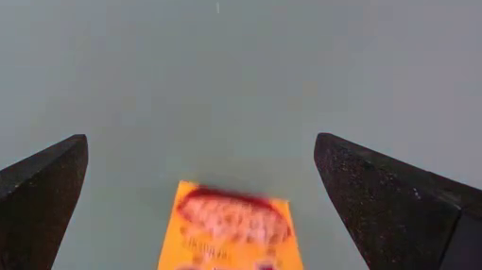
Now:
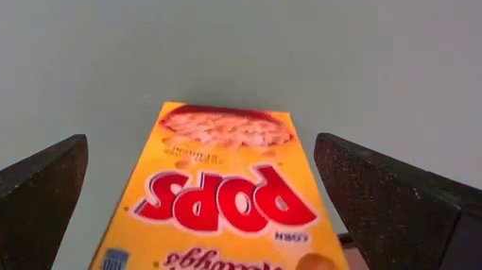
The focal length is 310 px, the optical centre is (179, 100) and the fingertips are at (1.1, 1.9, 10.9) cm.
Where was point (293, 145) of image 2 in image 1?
[290, 243]
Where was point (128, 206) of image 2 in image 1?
out of view
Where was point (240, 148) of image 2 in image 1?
[246, 244]
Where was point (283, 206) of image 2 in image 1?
out of view
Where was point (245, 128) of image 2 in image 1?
[250, 220]
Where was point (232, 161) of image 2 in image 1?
[239, 259]
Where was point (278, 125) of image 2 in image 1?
[278, 217]
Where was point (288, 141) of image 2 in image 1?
[286, 237]
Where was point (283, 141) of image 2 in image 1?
[281, 237]
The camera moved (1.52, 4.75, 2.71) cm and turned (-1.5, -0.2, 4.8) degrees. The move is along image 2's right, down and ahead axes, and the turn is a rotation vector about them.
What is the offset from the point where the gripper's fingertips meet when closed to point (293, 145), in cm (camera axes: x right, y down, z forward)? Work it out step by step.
Match in image 1: (290, 243)
Lens distortion: small
Without the rotation = (290, 243) rotated by (1.5, 0.2, -4.8) degrees = (301, 224)
Shift in y = 224 - 145 = 79 px
Pixels from centre = 224 - 100 = 124 px
Depth = (focal length * move down - pixels from centre * move ahead) / shift = (310 * 4.75 - 124 * 2.71) / 79 = (1472.5 - 336.04) / 79 = 1136.46 / 79 = 14.4 cm
Right of the camera = (x - centre x) * depth / focal length = (293 - 179) * 14.4 / 310 = 5.3 cm
Down from the camera = (y - centre y) * depth / focal length = (145 - 100) * 14.4 / 310 = 2.1 cm
Offset = (right, down, depth) - fingertips = (5.3, 2.1, 14.4) - (1.1, 1.9, 10.9) = (4.2, 0.2, 3.5) cm
Would closing now pinch that exact spot? no
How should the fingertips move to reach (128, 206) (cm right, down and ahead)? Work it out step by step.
Match in image 1: out of view, so can't triangulate
Depth ≈ 10.2 cm
Right of the camera = (x - centre x) * depth / focal length = (128 - 179) * 10.2 / 310 = -1.7 cm
Down from the camera = (y - centre y) * depth / focal length = (206 - 100) * 10.2 / 310 = 3.5 cm
Offset = (right, down, depth) - fingertips = (-1.7, 3.5, 10.2) - (1.1, 1.9, 10.9) = (-2.8, 1.6, -0.7) cm
Would closing now pinch that exact spot? maybe
